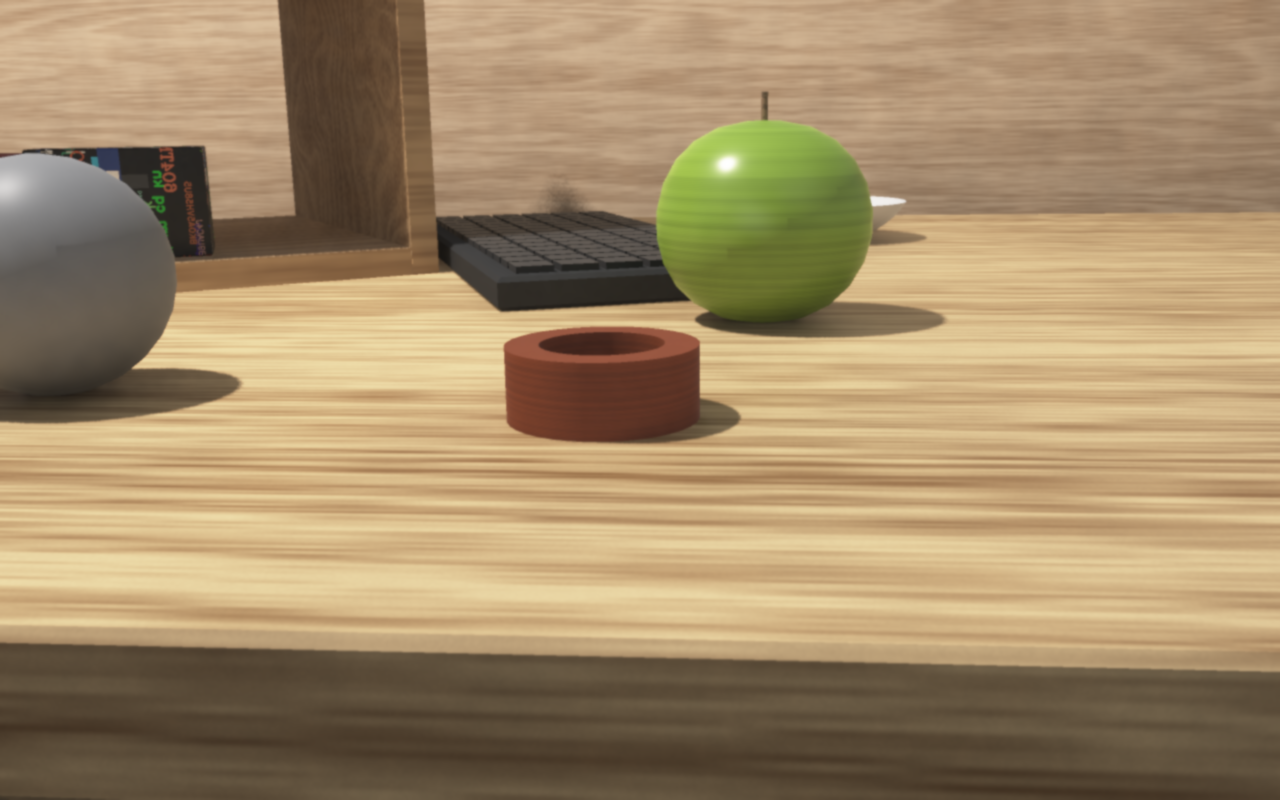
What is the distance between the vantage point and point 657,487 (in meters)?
0.236

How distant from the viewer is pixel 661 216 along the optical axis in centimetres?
41.2

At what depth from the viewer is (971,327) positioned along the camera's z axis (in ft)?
1.350

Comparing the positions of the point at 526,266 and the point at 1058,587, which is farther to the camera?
the point at 526,266

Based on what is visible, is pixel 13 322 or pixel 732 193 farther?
pixel 732 193

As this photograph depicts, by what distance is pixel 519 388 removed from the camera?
27.6 centimetres

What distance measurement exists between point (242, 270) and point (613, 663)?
427 millimetres

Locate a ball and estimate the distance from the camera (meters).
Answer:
[77, 276], 0.295 meters

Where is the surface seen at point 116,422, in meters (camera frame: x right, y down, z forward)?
(-0.134, 0.006, 0.294)

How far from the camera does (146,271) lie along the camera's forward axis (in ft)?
1.019

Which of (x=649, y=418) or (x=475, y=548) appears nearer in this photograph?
(x=475, y=548)

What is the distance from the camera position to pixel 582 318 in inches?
17.41

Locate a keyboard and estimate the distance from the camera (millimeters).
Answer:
(557, 259), 489 millimeters

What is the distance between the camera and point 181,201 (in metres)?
0.542

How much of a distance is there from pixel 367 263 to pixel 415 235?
2.8 centimetres

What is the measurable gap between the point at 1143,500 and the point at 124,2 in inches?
42.18

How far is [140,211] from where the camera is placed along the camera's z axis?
0.315m

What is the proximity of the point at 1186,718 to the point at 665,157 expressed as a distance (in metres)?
0.922

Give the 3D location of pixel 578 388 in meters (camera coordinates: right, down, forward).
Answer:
(-0.014, -0.003, 0.267)
